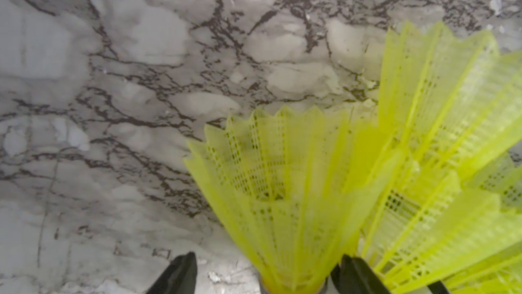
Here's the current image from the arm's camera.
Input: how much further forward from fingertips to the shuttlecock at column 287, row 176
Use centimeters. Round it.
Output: 3cm
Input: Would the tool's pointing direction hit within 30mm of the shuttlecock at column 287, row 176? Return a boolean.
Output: true
